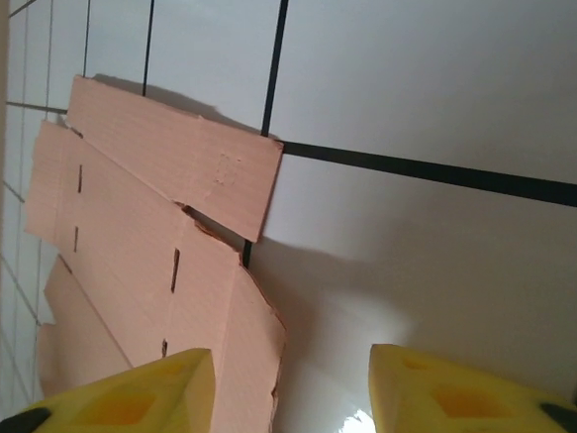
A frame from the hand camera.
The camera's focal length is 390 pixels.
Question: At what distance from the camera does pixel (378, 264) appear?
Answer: It's roughly 10.1 cm from the lens.

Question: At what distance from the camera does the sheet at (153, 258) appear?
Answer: It's roughly 19.2 cm from the lens.

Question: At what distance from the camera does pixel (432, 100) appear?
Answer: It's roughly 9.1 cm from the lens.

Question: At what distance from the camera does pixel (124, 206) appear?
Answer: It's roughly 21.8 cm from the lens.

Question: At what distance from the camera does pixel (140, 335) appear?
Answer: It's roughly 20.4 cm from the lens.

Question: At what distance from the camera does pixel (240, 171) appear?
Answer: It's roughly 14.0 cm from the lens.

